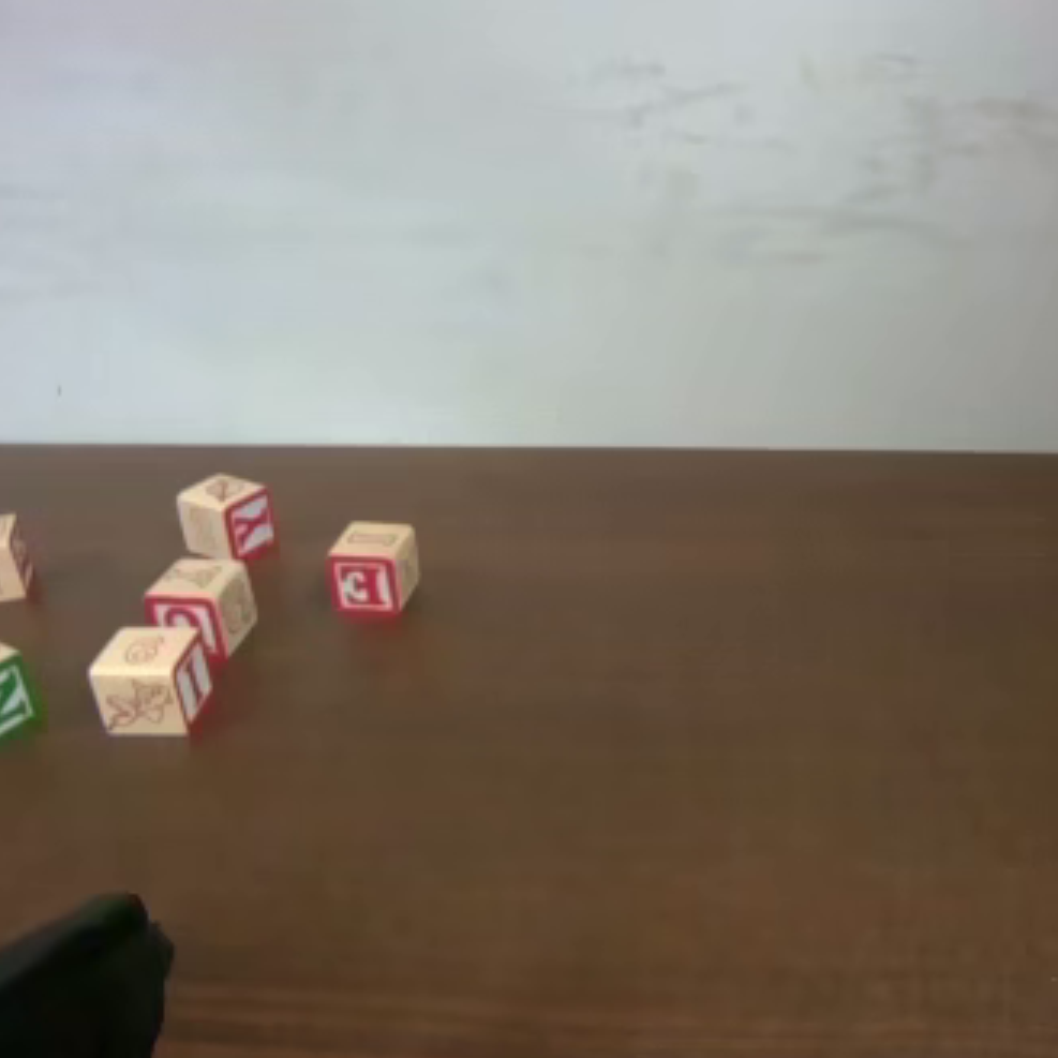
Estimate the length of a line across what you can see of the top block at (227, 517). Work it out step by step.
Physical span: about 4.1 cm
Opposite edges: (181, 517), (271, 517)
Span in the image = 271 - 181 = 90 px
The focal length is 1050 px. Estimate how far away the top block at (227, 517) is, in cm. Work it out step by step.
Depth = focal length * physical span / span in the image = 1050 * 4.1 / 90 = 47.8 cm
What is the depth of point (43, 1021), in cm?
7.7
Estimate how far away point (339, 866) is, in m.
0.333
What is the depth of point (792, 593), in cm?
48.5
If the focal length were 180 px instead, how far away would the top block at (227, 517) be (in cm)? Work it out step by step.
Depth = focal length * physical span / span in the image = 180 * 4.1 / 90 = 8.2 cm
